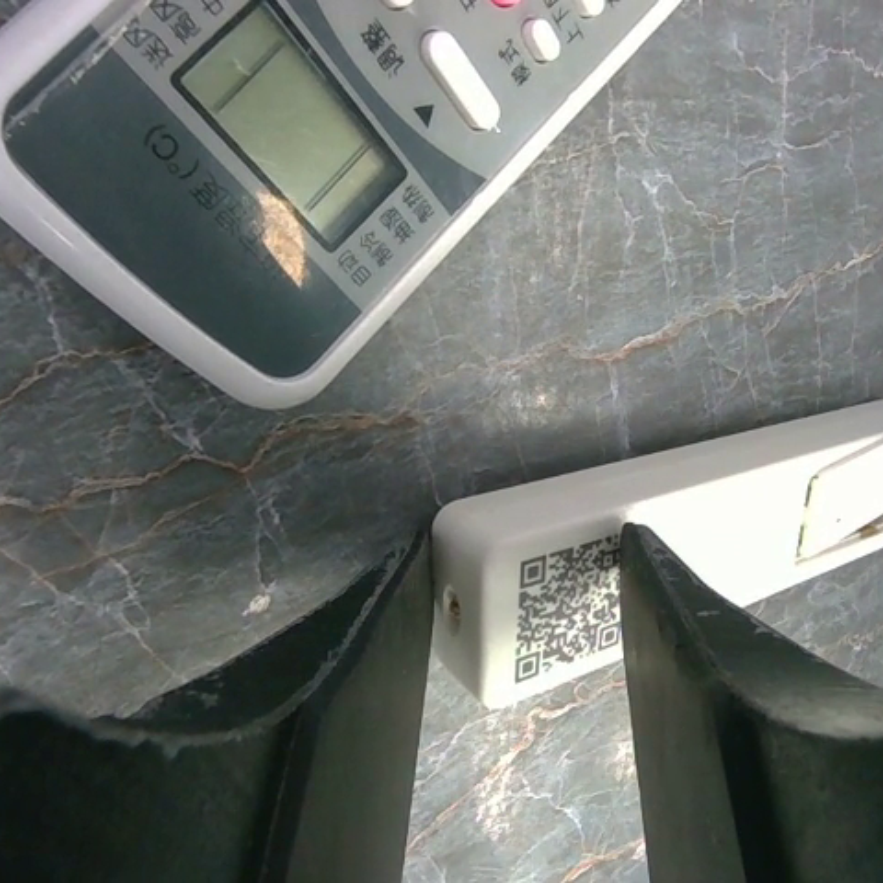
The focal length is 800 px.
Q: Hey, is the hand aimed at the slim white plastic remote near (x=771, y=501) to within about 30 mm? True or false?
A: false
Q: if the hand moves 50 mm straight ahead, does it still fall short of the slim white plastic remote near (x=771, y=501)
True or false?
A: false
